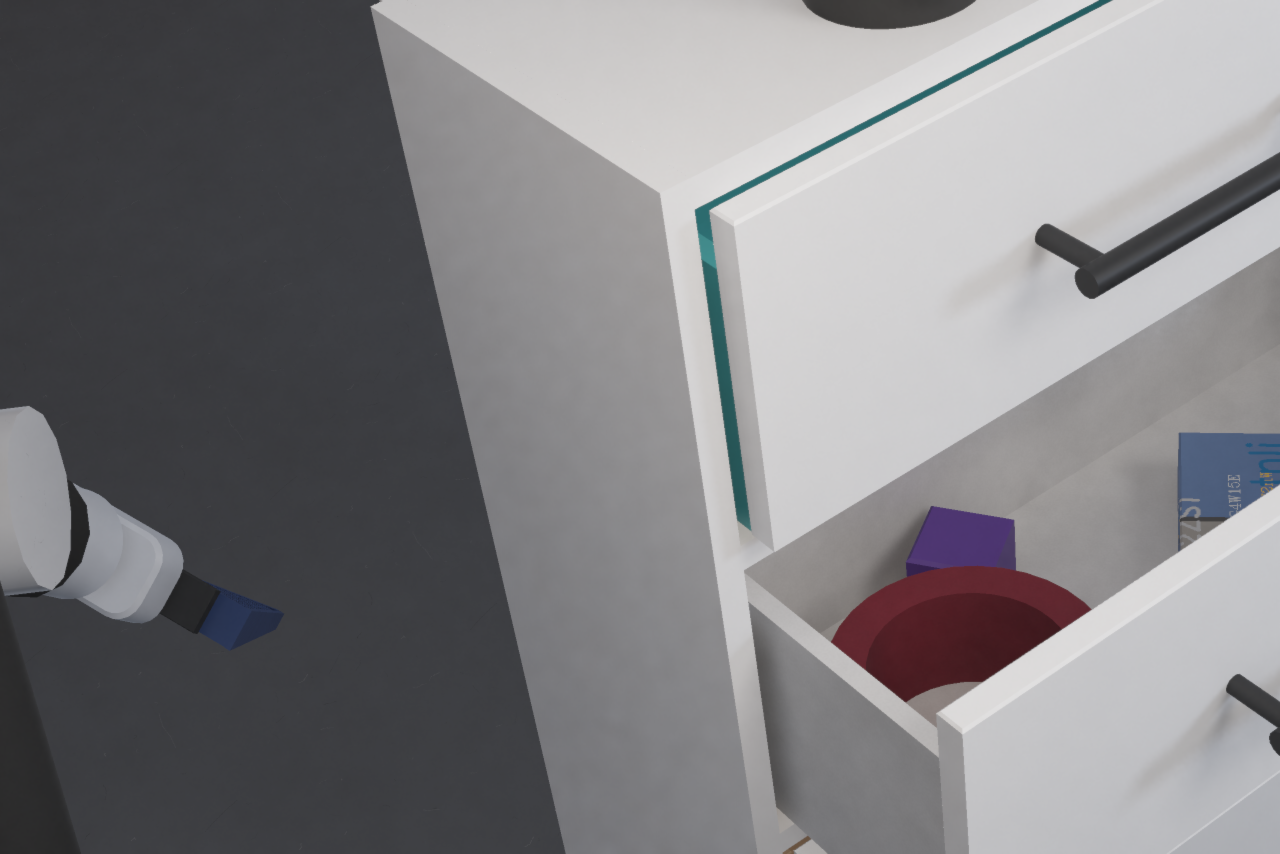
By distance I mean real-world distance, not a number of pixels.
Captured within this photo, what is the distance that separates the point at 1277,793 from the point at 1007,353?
0.379m

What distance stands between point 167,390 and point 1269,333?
2.882 feet

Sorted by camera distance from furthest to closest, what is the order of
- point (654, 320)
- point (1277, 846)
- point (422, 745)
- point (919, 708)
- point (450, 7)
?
point (422, 745)
point (1277, 846)
point (919, 708)
point (450, 7)
point (654, 320)

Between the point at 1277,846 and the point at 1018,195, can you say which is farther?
the point at 1277,846

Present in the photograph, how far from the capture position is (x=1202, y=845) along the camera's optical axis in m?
1.007

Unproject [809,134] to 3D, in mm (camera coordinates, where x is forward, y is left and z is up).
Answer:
(664, -51, 88)

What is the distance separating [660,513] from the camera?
29.42 inches

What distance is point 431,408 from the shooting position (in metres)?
1.552

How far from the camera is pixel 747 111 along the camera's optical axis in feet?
2.192

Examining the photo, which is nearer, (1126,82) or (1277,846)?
(1126,82)

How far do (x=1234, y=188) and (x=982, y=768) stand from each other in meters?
0.210

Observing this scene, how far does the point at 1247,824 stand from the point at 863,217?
47.7 cm

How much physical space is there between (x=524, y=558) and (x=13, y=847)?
22.8 centimetres

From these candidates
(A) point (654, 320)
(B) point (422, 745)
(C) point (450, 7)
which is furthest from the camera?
(B) point (422, 745)

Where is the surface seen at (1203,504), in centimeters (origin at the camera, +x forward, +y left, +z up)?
(88.7, -22.6, -3.1)

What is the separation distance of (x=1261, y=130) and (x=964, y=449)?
0.613ft

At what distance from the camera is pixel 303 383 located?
1595 millimetres

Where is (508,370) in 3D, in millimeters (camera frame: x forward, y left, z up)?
(803, 48, 21)

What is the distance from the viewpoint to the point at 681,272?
658 mm

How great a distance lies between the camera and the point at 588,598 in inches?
33.22

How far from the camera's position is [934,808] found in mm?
720

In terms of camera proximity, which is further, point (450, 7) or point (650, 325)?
point (450, 7)

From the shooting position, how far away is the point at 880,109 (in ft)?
2.222
